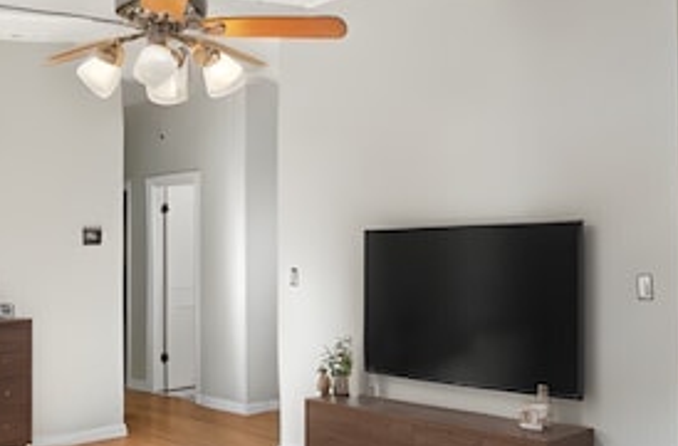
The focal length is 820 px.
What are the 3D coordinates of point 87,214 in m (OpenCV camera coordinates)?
(-1.86, -0.05, 6.29)

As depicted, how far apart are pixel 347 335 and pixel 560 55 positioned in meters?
2.14

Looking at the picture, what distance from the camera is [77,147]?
625cm

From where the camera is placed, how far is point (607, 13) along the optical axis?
12.9 feet

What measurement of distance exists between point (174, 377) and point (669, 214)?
232 inches

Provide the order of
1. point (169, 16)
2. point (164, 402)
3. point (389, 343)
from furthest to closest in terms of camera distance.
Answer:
point (164, 402) > point (389, 343) > point (169, 16)

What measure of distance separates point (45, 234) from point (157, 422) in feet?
6.05

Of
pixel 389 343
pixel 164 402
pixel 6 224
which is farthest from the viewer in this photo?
pixel 164 402

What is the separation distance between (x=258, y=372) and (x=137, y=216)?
2.41 m

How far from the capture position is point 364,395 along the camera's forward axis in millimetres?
5004

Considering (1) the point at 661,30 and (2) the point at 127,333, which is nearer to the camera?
(1) the point at 661,30

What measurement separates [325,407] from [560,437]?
1507 mm

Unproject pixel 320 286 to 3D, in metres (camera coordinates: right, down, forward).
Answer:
(-0.11, 0.42, 5.37)

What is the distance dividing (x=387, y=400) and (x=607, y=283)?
1.58m

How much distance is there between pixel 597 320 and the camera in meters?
3.93

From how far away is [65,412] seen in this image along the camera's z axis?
6.15 m

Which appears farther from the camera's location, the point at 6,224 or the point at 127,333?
the point at 127,333

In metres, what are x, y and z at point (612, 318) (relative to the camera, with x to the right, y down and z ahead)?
(1.32, 0.46, 3.87)

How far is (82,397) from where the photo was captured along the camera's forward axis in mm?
6234

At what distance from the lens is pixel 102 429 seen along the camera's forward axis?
6.31m

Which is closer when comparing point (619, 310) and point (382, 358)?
point (619, 310)

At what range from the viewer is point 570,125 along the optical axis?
406 cm

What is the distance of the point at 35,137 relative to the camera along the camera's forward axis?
6043 millimetres
